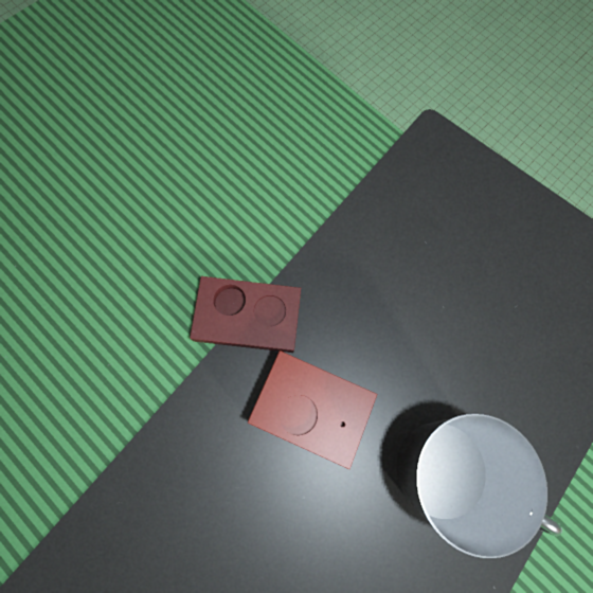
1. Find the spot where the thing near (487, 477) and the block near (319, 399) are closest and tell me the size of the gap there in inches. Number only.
1.6
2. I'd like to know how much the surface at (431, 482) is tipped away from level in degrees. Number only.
0
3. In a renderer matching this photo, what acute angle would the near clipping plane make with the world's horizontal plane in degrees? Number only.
16
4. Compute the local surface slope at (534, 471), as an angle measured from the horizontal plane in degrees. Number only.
85
